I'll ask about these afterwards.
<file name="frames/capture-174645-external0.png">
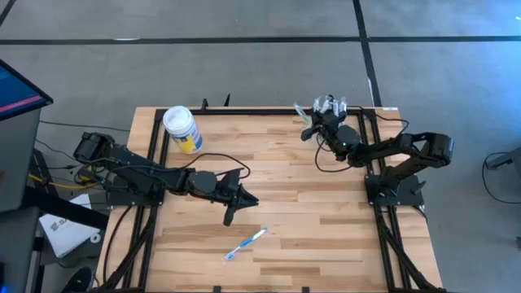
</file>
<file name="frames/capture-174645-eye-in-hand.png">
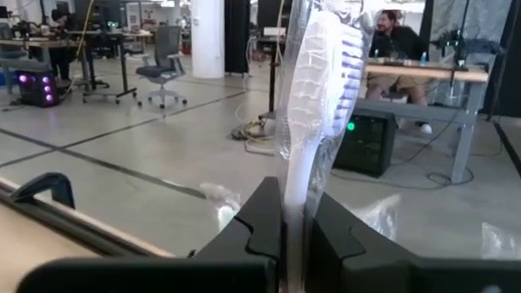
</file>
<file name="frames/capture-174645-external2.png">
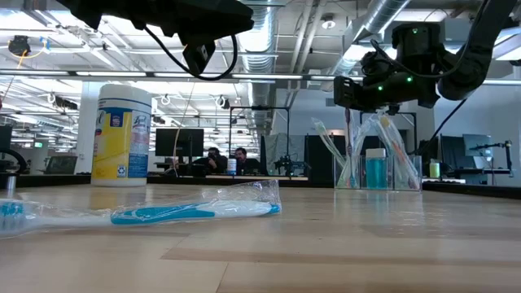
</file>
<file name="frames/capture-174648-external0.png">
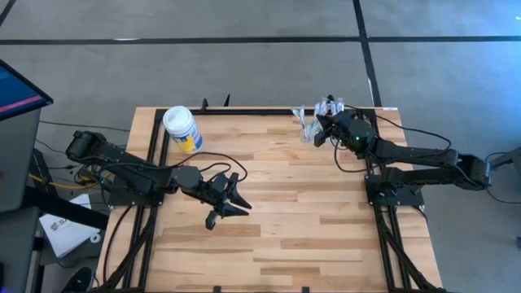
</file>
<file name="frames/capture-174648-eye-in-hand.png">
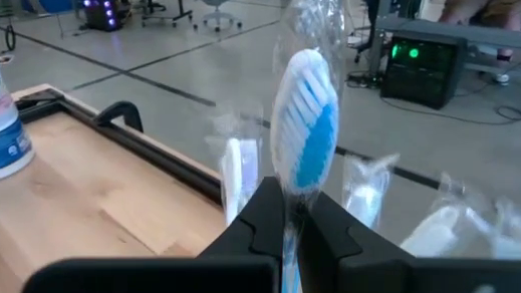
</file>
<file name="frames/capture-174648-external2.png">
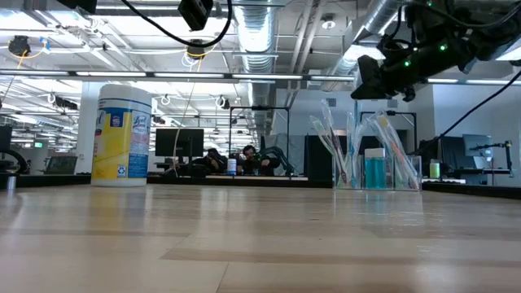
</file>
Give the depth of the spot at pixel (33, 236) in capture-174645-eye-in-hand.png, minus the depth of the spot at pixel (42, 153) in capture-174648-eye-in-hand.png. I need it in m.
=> -0.10 meters
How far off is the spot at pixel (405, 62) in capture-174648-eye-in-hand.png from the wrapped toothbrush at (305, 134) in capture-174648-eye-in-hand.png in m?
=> 2.73 meters
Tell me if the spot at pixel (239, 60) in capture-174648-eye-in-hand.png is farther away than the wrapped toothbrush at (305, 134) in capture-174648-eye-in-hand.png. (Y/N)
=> Y
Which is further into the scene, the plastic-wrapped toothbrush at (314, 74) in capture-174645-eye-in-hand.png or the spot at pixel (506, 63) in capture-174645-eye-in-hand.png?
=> The spot at pixel (506, 63) in capture-174645-eye-in-hand.png
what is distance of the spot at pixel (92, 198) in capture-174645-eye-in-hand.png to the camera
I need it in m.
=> 2.20 meters
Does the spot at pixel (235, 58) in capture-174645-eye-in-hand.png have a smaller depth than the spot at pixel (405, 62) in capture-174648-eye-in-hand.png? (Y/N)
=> N
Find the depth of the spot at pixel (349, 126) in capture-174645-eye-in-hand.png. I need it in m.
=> 2.65 meters
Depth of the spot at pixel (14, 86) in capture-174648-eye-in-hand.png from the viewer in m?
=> 2.93 meters
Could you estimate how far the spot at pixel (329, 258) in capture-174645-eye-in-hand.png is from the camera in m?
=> 0.07 meters
